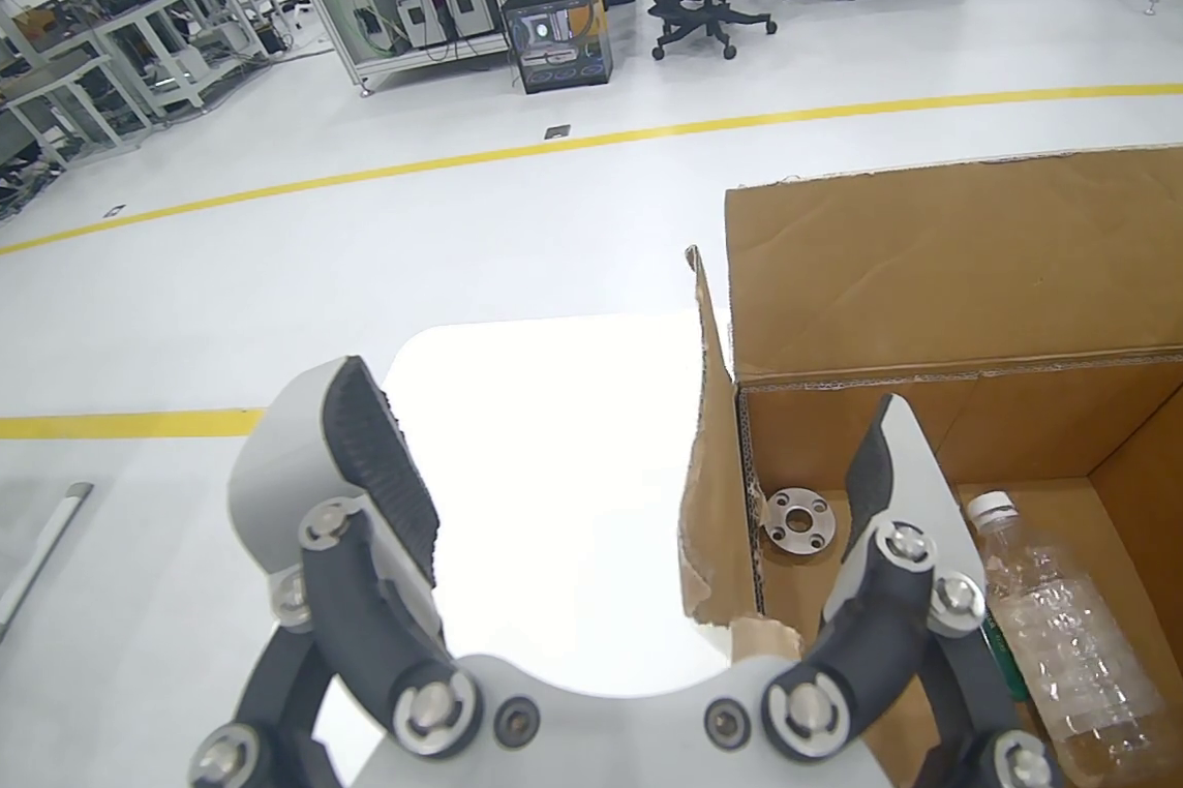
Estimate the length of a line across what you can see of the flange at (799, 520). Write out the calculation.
Actual size ≈ 5.6 cm
Opposite edges: (799, 487), (799, 557)
Apparent size = 557 - 487 = 70 px
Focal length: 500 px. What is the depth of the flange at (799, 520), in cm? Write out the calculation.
Depth = focal length · actual size / apparent size = 500 · 5.6 / 70 = 40.0 cm
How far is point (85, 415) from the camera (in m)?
1.576
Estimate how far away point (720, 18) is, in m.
2.585
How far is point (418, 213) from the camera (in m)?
2.017
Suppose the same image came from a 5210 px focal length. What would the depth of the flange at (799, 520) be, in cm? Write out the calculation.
Depth = focal length · actual size / apparent size = 5210 · 5.6 / 70 = 416.8 cm
